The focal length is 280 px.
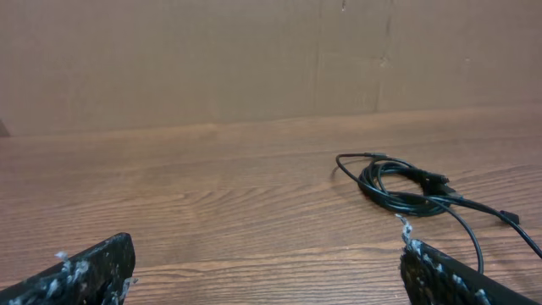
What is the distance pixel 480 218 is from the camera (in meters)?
0.336

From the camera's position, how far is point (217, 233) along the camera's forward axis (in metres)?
0.328

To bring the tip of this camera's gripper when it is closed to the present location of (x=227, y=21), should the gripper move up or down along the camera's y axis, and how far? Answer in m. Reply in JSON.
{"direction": "up", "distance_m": 0.286}

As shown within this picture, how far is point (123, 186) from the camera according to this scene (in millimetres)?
416

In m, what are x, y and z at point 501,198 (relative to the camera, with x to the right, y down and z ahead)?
(0.309, 0.061, 0.365)

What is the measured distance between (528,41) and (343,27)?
1.398 feet

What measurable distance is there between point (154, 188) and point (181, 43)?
29.4 centimetres

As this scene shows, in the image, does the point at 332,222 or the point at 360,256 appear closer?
the point at 360,256

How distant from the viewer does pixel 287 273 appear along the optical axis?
10.94 inches

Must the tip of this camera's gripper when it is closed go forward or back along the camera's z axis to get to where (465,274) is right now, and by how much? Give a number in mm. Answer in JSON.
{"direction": "back", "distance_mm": 28}

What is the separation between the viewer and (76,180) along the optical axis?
1.432 feet

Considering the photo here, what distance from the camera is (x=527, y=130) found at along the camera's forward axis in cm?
53.6

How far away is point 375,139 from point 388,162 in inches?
4.48

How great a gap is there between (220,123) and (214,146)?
11.0 cm

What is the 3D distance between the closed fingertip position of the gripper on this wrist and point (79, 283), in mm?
54

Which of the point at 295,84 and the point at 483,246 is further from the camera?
the point at 295,84

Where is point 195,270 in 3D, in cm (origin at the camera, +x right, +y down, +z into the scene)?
(-8.0, 12.1, 28.4)

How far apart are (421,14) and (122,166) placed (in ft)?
2.110

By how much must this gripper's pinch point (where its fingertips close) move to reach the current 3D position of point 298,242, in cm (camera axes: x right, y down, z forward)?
(3.1, 6.8, 21.7)

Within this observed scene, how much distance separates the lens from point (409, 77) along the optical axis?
0.616 m

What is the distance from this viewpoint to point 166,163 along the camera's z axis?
47.1 centimetres

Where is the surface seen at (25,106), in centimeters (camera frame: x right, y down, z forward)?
(-51.1, -9.8, 56.5)

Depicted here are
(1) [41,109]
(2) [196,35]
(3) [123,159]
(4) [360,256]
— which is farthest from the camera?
(1) [41,109]

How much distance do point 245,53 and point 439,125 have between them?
42.8 cm

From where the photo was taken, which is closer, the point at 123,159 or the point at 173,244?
the point at 173,244

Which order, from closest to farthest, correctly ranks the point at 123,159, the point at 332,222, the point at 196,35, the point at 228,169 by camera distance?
1. the point at 332,222
2. the point at 228,169
3. the point at 123,159
4. the point at 196,35

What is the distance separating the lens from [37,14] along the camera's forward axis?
0.489m
